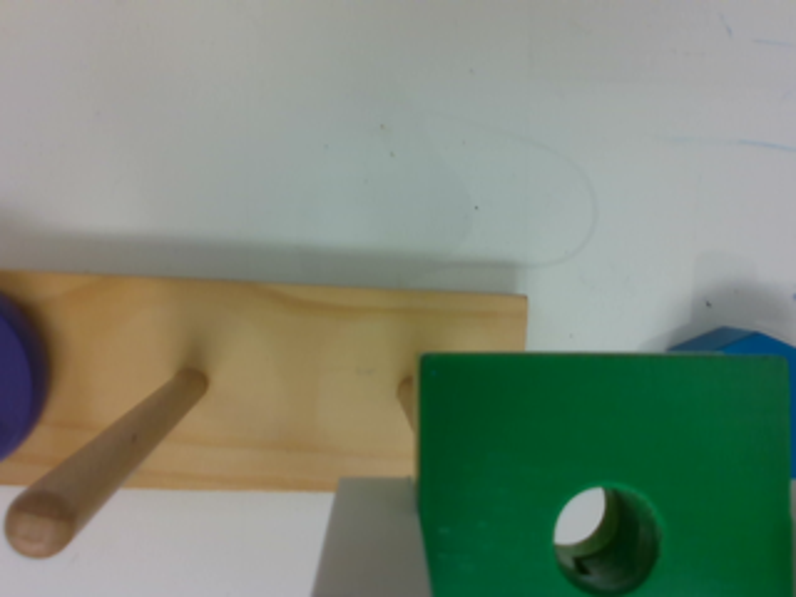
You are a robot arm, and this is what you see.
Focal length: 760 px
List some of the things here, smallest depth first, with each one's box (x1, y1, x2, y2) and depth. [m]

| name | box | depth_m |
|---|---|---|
| purple round block | [0, 296, 47, 460] | 0.290 |
| wooden peg board | [0, 271, 527, 490] | 0.316 |
| blue block | [669, 328, 796, 478] | 0.322 |

